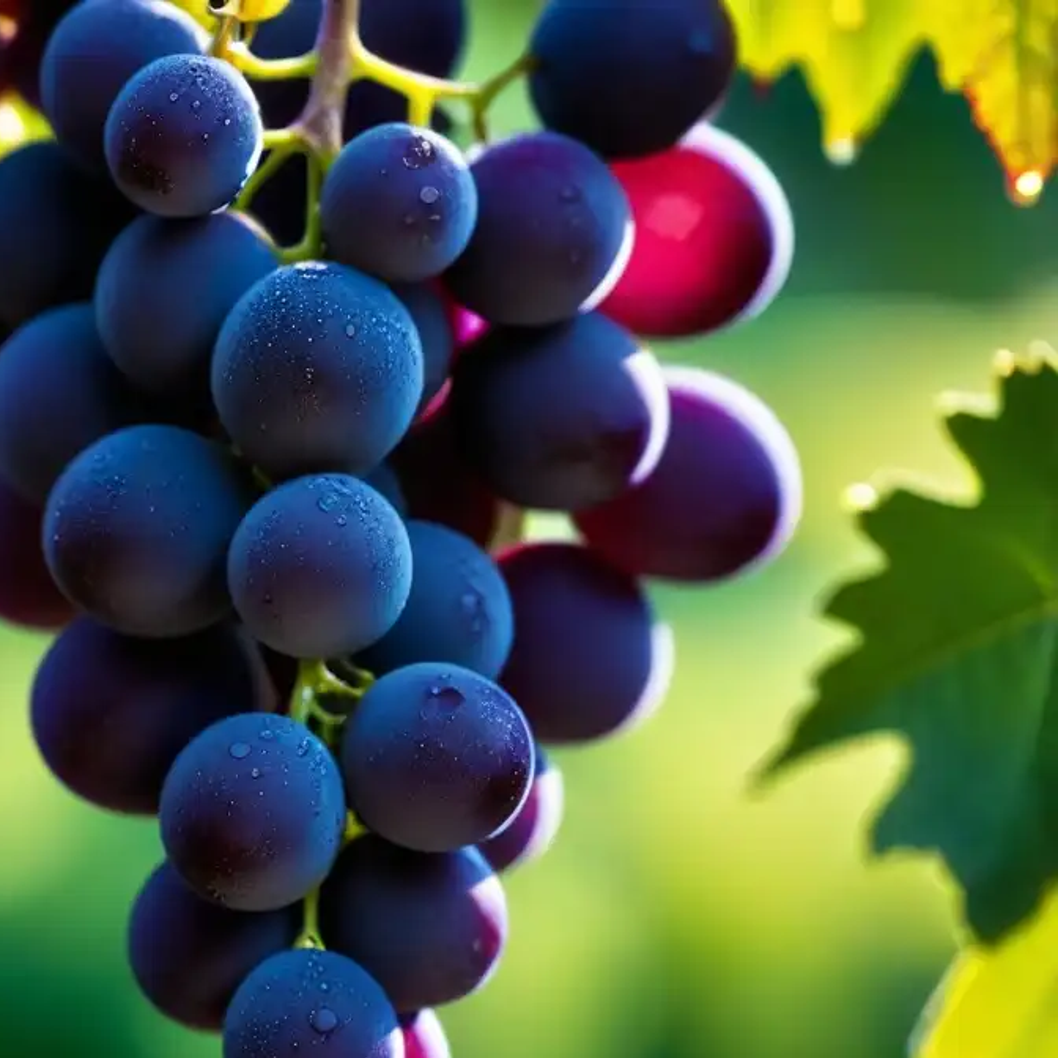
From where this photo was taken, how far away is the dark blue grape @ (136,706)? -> Somewhere near 0.216 m.
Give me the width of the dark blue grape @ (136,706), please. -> 0.018 m, roughly.
